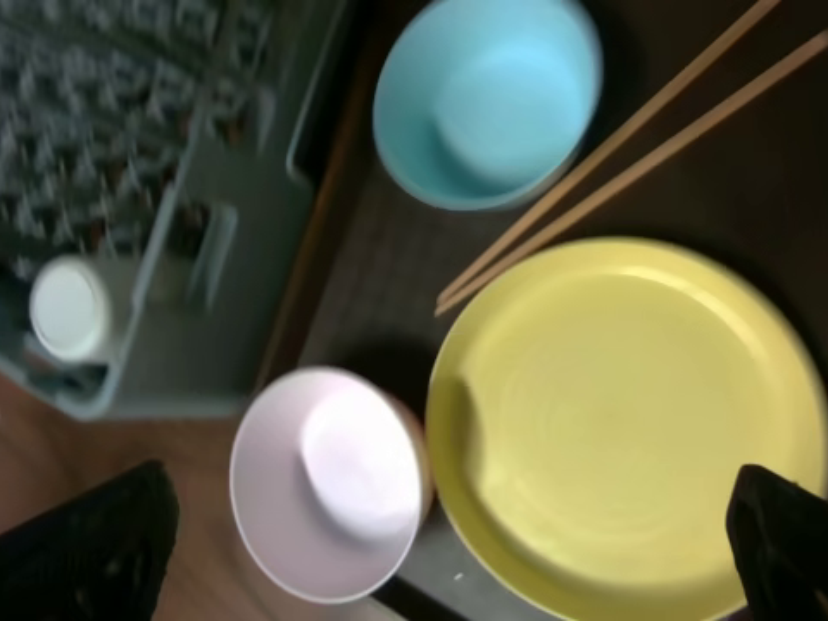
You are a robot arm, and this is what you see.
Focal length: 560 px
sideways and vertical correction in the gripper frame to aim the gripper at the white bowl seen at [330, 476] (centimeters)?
left 7.2; down 16.5
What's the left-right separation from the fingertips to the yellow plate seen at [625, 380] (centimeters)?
right 9.1
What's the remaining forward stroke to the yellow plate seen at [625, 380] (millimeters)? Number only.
173
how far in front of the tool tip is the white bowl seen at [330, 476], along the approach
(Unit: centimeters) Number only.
19.6
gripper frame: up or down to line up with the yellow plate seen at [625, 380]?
down
